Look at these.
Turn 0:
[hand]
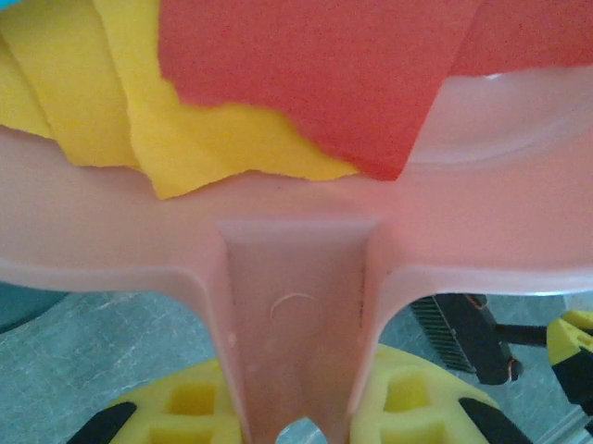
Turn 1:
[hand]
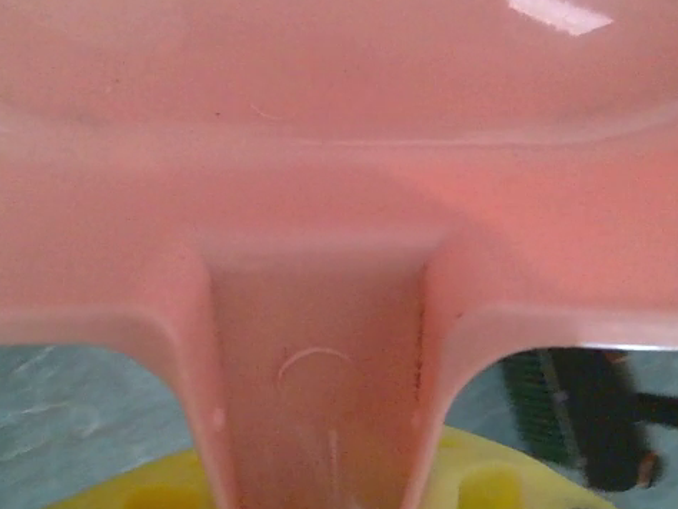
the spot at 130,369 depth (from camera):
339 mm
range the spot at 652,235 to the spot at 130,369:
331 mm
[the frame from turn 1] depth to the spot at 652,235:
58 mm
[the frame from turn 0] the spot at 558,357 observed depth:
314 mm
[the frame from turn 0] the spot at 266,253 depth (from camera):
61 mm
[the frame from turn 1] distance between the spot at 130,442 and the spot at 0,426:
73 mm
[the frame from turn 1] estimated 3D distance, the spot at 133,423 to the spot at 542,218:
333 mm
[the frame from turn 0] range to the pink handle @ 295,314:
66 mm
